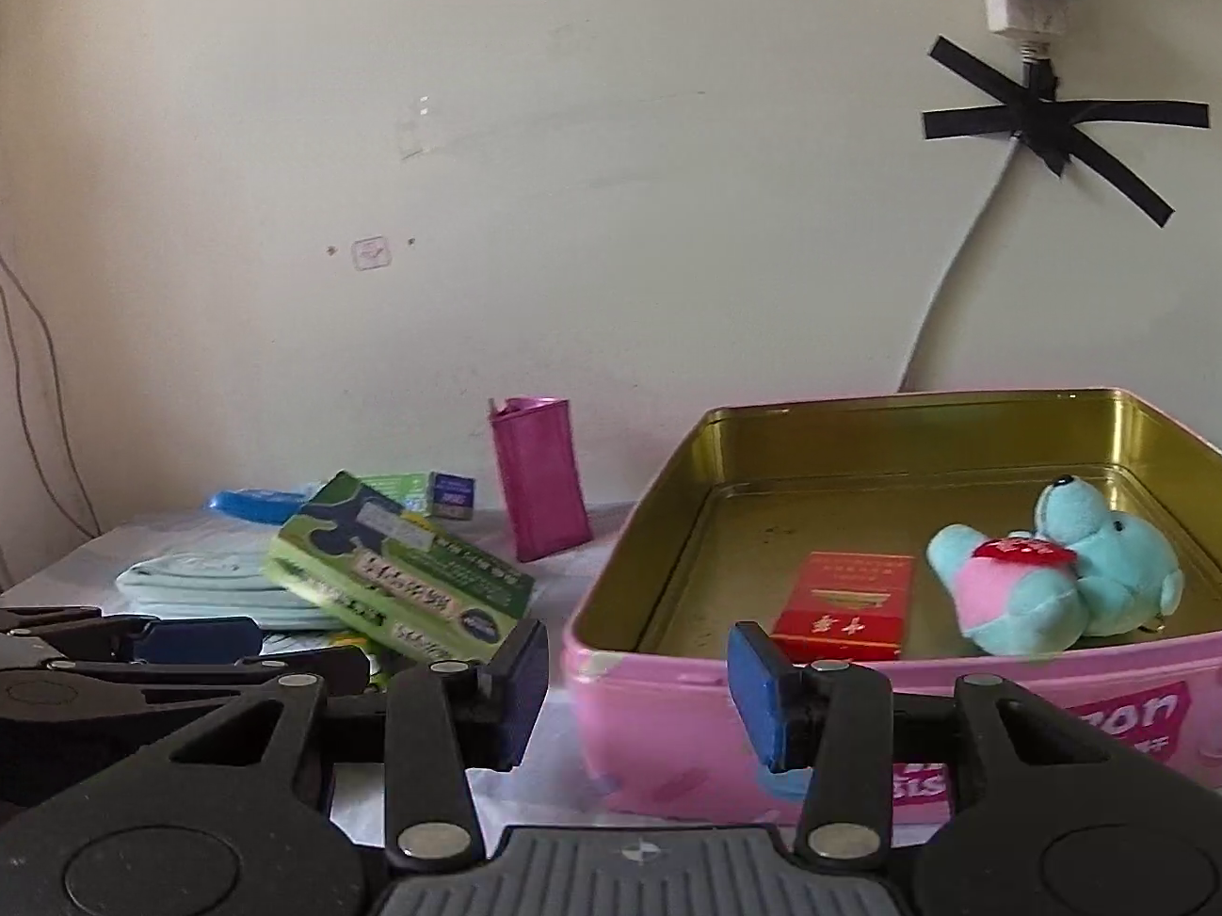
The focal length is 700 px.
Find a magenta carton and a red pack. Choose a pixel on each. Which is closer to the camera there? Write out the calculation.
Magenta carton: at (538, 474), depth ≈ 43.1 cm
Red pack: at (844, 606), depth ≈ 29.0 cm
Depths: 29.0 < 43.1
Closer to the camera: red pack
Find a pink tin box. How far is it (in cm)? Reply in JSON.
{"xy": [1107, 710], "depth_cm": 16.8}
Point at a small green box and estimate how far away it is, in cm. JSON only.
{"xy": [426, 489], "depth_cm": 43.9}
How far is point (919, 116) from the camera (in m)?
0.386
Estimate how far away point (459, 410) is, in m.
0.530
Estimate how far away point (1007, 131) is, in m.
0.373
